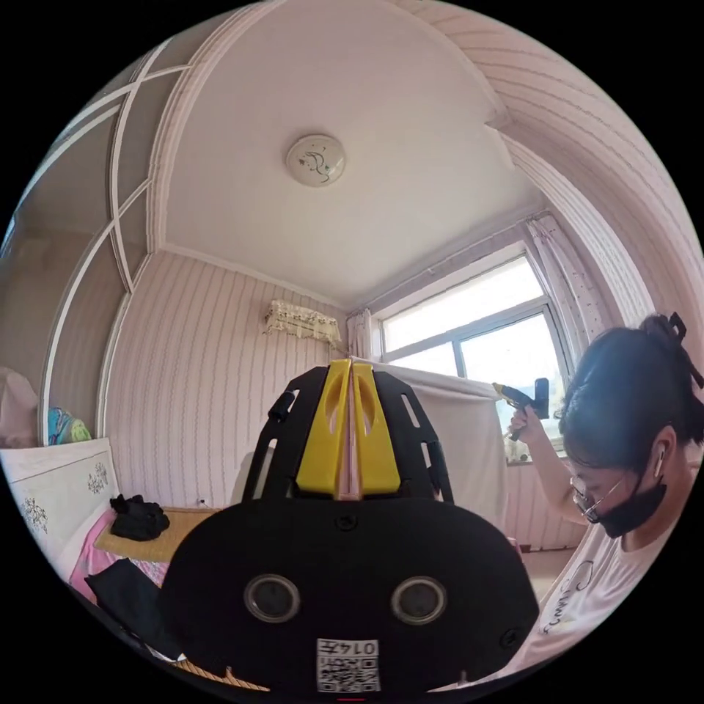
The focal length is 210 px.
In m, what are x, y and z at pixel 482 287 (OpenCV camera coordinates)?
(1.685, -0.929, 2.294)

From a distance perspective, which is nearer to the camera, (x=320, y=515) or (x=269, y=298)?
(x=320, y=515)

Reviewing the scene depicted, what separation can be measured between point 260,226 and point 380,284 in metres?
1.782

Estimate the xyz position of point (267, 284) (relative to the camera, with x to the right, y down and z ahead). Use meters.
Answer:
(-1.162, -1.009, 2.535)

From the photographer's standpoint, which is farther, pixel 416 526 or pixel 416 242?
pixel 416 242

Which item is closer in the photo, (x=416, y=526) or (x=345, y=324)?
(x=416, y=526)

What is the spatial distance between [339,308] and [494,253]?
236.6cm

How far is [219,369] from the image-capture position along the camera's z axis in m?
1.906

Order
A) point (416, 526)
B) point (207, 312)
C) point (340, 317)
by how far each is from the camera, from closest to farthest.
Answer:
point (416, 526), point (207, 312), point (340, 317)

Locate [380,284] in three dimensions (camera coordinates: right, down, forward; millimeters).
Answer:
(399, -1082, 2884)

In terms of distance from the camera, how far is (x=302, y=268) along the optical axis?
2.453 metres

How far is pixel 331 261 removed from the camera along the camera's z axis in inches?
94.41

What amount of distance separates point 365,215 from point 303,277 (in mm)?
1177

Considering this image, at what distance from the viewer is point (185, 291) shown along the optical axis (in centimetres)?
179.6

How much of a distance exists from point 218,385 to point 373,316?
7.496 ft

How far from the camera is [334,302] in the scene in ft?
10.378

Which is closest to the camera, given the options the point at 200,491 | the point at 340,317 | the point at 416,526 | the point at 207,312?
the point at 416,526

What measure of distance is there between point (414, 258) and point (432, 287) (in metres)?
0.445

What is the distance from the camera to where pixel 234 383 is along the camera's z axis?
1.975m

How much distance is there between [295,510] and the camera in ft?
0.155

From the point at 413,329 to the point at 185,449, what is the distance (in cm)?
313.7

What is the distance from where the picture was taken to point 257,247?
6.664ft

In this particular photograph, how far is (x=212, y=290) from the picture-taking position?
2.015 metres
